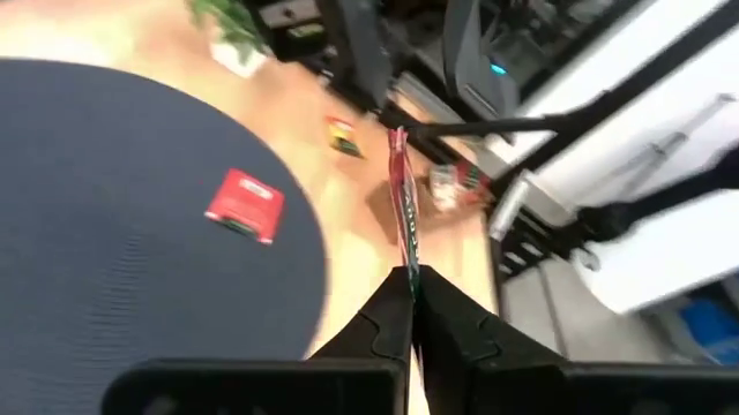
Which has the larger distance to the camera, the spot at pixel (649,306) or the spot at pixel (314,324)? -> spot at pixel (649,306)
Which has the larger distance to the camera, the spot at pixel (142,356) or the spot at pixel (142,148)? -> spot at pixel (142,148)
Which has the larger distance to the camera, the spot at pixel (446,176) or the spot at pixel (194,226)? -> spot at pixel (446,176)
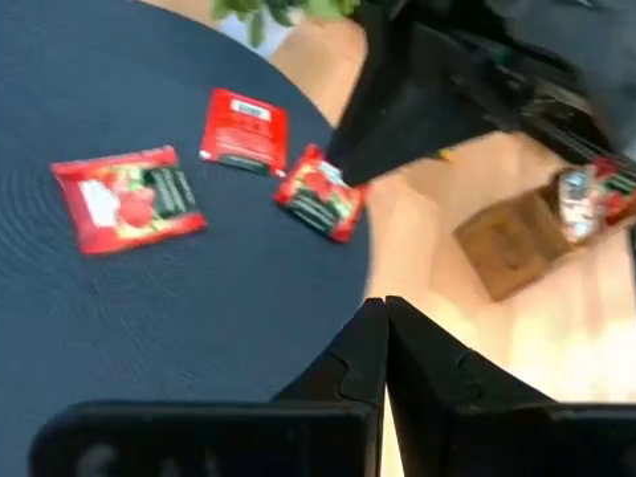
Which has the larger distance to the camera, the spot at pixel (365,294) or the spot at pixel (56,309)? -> spot at pixel (365,294)
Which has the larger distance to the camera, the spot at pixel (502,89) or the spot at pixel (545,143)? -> spot at pixel (545,143)
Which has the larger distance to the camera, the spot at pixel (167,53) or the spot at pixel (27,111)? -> spot at pixel (167,53)
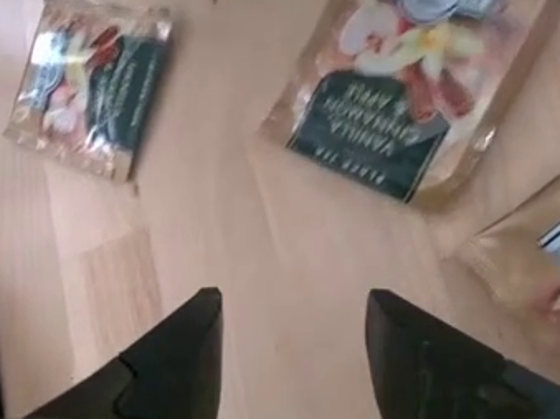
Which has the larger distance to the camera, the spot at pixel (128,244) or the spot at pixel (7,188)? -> spot at pixel (7,188)
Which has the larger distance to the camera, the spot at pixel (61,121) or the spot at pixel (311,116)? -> spot at pixel (61,121)
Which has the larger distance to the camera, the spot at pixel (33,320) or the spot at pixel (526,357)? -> spot at pixel (33,320)
